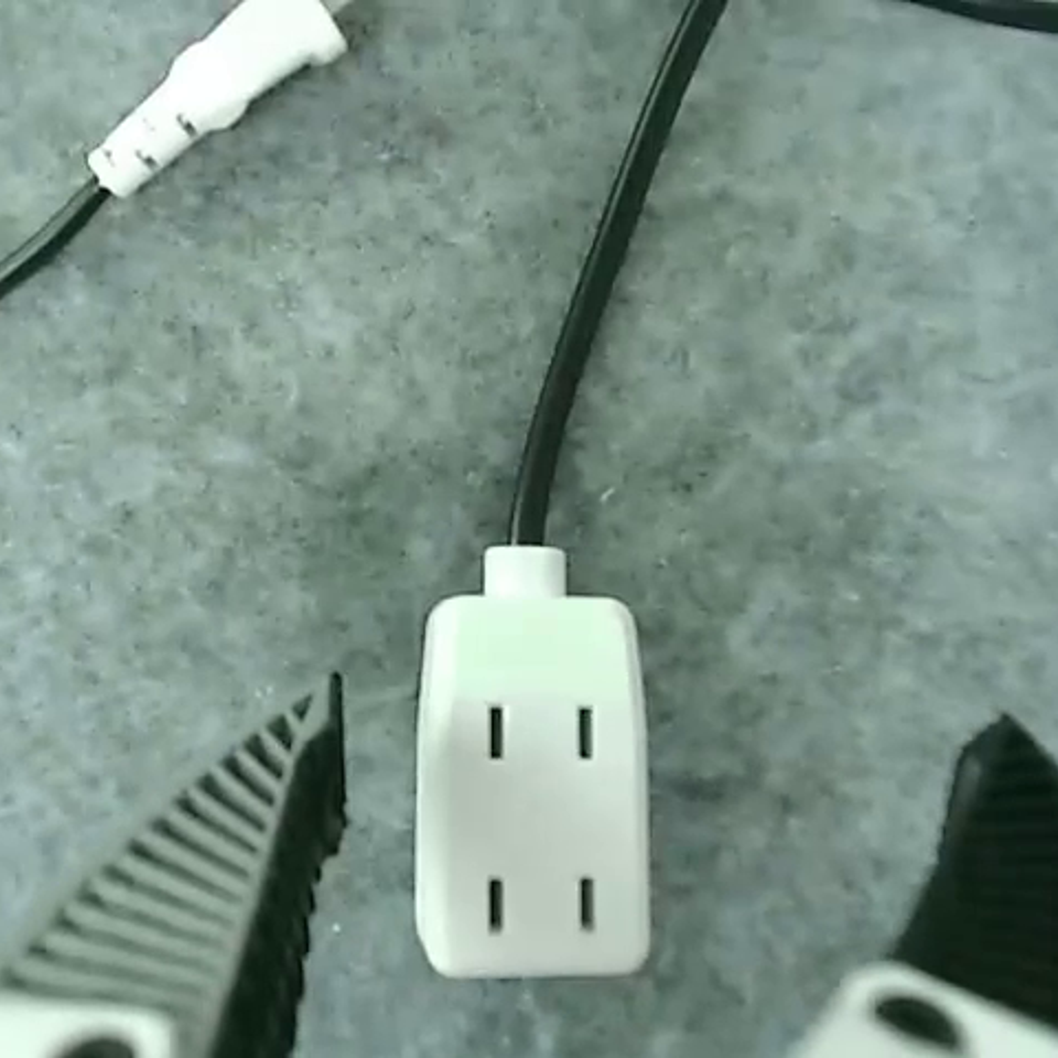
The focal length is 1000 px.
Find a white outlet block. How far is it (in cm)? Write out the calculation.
Position in the image: (530, 783)
Opposite edges: (532, 547), (532, 977)
Apparent size = 977 - 547 = 430 px
Real size ≈ 5.2 cm
Distance = focal length · real size / apparent size = 1000 · 5.2 / 430 = 12.1 cm
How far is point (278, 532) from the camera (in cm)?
15.0
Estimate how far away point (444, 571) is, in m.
0.151
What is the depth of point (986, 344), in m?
0.145
